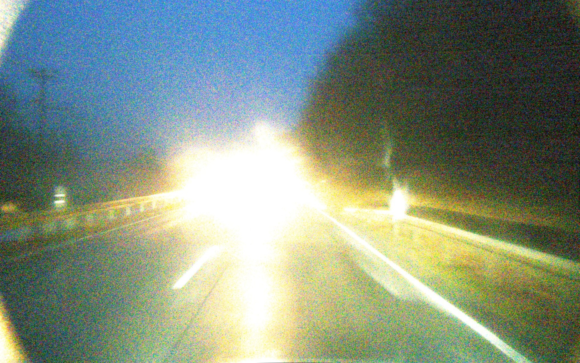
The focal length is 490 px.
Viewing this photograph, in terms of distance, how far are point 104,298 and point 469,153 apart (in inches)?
507

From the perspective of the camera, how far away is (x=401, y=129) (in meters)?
30.0

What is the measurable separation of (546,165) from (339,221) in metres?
8.05

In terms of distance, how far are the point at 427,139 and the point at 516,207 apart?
43.9 ft

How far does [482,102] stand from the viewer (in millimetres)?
18280

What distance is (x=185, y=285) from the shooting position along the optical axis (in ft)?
23.1

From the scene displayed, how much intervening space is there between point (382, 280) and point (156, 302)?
344 cm

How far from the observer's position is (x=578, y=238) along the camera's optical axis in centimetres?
728

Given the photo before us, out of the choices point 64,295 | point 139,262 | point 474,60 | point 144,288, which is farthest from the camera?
point 474,60

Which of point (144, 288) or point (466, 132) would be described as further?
point (466, 132)

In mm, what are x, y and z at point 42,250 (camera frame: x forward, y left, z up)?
(10331, 5349, -1442)

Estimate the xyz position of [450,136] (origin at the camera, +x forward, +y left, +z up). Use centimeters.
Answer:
(1988, -634, 164)

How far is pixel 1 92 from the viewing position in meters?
43.5

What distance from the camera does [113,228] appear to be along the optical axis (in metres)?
14.7

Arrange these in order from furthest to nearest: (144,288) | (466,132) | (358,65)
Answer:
(358,65) → (466,132) → (144,288)

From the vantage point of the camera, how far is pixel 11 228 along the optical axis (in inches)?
402

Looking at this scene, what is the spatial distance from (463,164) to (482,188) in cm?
344

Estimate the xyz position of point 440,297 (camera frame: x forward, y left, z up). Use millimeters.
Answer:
(6431, -1928, -1489)

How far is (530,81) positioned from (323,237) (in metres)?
7.62

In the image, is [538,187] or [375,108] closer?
[538,187]

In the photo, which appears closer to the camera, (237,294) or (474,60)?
(237,294)

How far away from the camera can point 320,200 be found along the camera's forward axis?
29.3 m

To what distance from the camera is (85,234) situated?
42.3 ft
